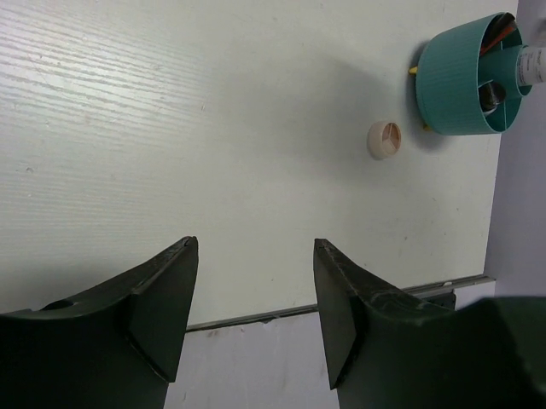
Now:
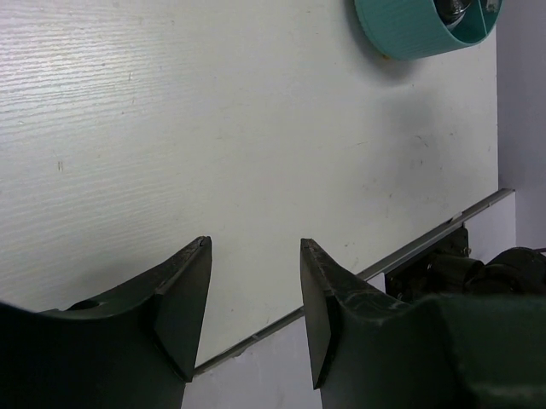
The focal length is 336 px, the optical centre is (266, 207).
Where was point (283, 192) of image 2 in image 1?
[334, 199]
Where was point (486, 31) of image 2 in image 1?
[506, 127]
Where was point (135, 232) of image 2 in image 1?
[228, 181]
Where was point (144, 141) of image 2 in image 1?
[258, 116]
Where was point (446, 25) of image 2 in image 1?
[483, 112]
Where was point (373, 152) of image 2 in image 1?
[400, 197]
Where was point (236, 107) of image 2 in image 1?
[321, 120]
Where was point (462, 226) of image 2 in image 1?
[452, 292]
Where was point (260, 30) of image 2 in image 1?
[351, 74]
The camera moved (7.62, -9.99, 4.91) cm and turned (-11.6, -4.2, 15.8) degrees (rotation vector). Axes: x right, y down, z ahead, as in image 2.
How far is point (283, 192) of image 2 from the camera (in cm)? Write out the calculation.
In image 1: (334, 199)
Lens distortion: small
With the camera's turn undone = (334, 199) rotated by (11.6, 4.2, -15.8) degrees = (348, 107)
Shift in y = 107 - 192 = -85 px
Pixels from centre = 107 - 207 = -100 px
Depth = (focal length * move down - pixels from centre * move ahead) / shift = (336 * (-9.99) - (-100) * 4.91) / (-85) = (-3356.64 - (-491)) / (-85) = -2865.64 / (-85) = 33.7 cm
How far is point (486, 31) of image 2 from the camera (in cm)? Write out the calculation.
In image 1: (506, 127)
Lens distortion: small
With the camera's turn undone = (506, 127) rotated by (11.6, 4.2, -15.8) degrees = (525, -35)
Shift in y = -35 - 31 = -66 px
Pixels from centre = -35 - 207 = -242 px
Depth = (focal length * move down - pixels from centre * move ahead) / shift = (336 * (-9.99) - (-242) * 4.91) / (-66) = (-3356.64 - (-1188.22)) / (-66) = -2168.42 / (-66) = 32.9 cm
